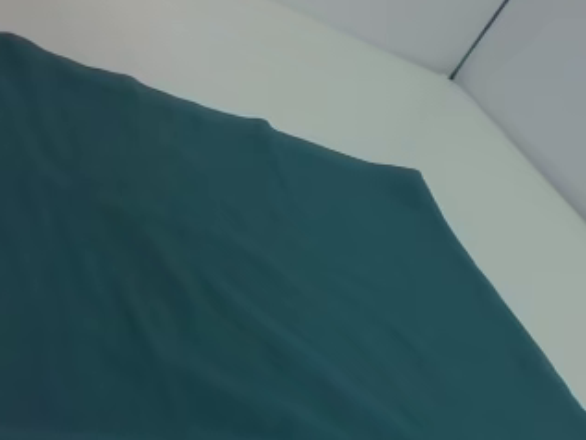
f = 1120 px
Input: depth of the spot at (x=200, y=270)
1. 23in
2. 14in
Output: 1
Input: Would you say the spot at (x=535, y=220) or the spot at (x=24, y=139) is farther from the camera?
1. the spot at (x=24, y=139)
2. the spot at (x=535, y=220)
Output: 2
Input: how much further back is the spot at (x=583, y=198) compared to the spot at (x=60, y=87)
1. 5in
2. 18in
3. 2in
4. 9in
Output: 2
